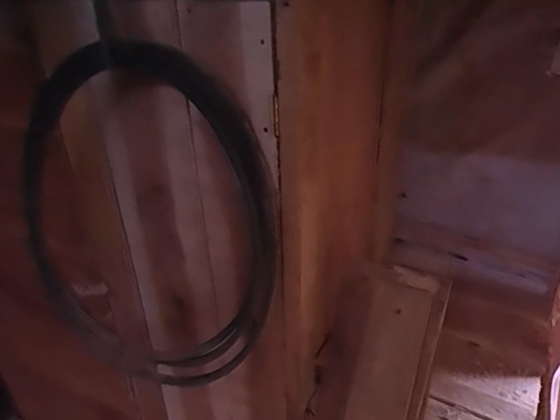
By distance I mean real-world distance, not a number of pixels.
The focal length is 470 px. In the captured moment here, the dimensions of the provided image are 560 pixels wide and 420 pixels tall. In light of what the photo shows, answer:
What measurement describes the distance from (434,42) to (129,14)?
587mm

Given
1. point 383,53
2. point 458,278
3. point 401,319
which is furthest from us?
point 458,278

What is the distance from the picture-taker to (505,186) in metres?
0.98

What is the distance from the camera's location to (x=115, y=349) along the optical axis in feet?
2.90

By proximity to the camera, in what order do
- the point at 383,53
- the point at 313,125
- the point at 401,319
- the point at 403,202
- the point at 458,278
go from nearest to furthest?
the point at 313,125 < the point at 401,319 < the point at 383,53 < the point at 458,278 < the point at 403,202

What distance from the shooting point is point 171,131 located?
0.62 metres

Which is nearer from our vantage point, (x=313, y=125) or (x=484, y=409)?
(x=313, y=125)

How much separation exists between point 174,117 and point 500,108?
0.72 meters

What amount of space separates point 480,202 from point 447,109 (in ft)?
0.71

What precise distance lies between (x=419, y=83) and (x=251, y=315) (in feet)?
1.85

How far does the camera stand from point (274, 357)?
0.75 meters

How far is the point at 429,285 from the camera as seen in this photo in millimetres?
689

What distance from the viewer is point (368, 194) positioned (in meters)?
0.90

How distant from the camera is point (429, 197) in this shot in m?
1.16

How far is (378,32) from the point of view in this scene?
2.429ft

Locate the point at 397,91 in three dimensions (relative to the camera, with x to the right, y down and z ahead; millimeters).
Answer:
(224, -226, 888)

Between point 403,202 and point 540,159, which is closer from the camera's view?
point 540,159

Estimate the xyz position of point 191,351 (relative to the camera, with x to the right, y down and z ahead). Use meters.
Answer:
(-0.160, 0.254, 0.838)

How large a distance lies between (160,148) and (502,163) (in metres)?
0.69

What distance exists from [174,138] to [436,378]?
64.5 centimetres

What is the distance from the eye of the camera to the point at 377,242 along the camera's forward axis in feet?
3.40

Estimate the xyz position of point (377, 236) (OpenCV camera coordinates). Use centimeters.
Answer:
(21.7, 5.8, 103.3)

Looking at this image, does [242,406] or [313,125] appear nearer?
[313,125]
